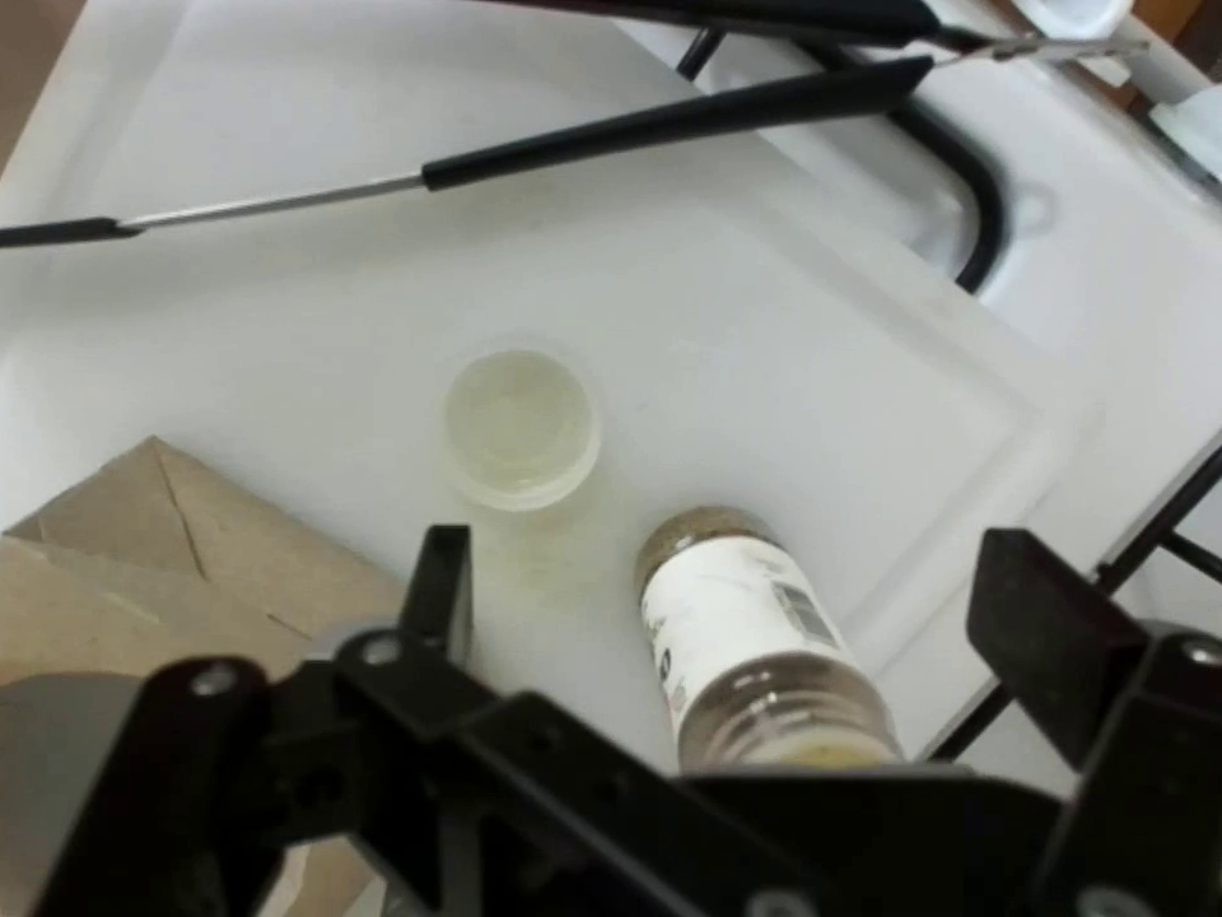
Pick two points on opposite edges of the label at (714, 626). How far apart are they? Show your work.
Actual size: about 4.1 cm
Endpoints: (653, 651), (811, 589)
Size in the image = sqrt((811 - 653)^2 + (651 - 589)^2) = 170 px
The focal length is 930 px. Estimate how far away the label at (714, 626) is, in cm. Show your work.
Distance = focal length * actual size / size in the image = 930 * 4.1 / 170 = 22.4 cm
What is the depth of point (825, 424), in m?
0.26
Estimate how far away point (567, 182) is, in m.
0.24
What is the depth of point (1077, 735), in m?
0.13
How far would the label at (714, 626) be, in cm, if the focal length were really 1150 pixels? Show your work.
Distance = focal length * actual size / size in the image = 1150 * 4.1 / 170 = 27.7 cm
